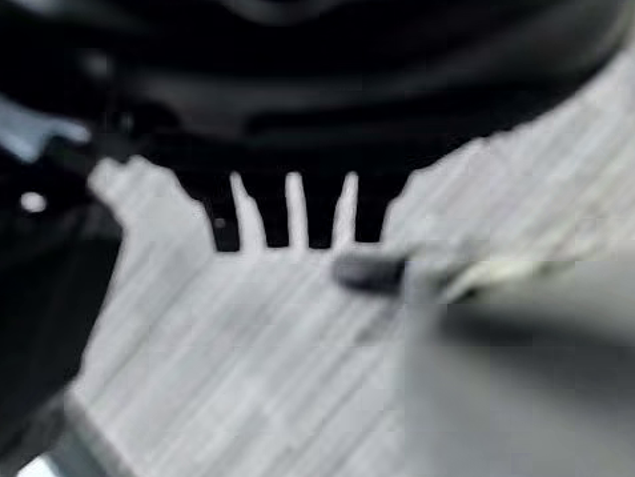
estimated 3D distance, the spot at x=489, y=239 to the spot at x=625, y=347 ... 447 mm
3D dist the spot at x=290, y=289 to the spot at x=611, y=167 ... 492 mm
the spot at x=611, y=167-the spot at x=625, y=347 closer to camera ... the spot at x=625, y=347
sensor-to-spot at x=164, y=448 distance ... 631 mm
